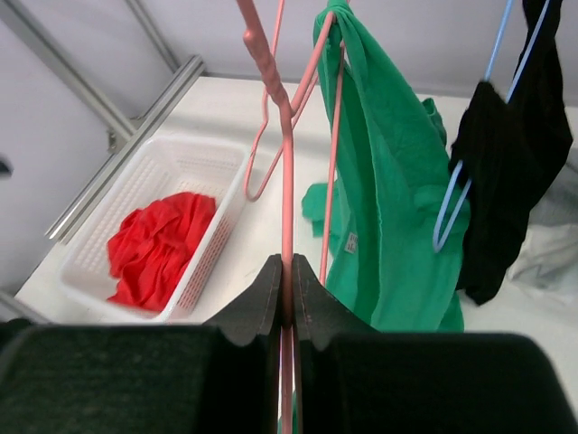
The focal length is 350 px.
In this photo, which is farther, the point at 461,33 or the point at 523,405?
the point at 461,33

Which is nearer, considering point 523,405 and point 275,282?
point 523,405

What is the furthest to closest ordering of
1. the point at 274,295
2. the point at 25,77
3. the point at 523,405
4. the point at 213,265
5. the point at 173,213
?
1. the point at 25,77
2. the point at 213,265
3. the point at 173,213
4. the point at 274,295
5. the point at 523,405

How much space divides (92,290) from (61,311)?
0.490ft

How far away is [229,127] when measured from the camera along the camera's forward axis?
2.742ft

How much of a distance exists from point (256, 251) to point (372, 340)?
610 mm

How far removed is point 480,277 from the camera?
0.467 metres

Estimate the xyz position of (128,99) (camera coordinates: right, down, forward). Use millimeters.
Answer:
(-430, -327, 933)

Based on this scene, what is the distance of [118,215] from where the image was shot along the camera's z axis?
684 mm

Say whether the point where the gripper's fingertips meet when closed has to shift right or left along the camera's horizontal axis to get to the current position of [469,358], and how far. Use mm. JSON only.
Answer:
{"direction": "right", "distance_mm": 18}

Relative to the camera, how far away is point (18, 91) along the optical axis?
697 mm

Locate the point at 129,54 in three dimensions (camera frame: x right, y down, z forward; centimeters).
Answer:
(-41.7, -43.4, 90.8)

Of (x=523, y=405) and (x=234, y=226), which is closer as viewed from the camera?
(x=523, y=405)

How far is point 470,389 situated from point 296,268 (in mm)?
96

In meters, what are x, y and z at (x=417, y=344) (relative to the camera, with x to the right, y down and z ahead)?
(0.012, 0.012, 0.033)

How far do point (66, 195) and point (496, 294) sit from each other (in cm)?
90.9

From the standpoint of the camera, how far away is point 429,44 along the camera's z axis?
65.8 centimetres

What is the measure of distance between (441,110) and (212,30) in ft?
1.903

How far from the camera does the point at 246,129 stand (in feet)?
2.672

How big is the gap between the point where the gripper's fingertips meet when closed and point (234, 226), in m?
0.532

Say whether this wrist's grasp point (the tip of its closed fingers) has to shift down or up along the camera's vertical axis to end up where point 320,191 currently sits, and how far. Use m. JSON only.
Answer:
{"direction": "up", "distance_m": 0.071}

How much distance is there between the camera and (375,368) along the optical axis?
0.032m

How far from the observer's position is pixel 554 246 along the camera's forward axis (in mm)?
485

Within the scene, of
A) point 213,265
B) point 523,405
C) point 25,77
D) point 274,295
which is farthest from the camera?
point 25,77

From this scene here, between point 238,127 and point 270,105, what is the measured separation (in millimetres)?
91

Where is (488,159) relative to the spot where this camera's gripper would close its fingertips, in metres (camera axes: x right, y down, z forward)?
(0.156, -0.066, 0.124)

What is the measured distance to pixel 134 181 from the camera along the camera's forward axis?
70.5cm
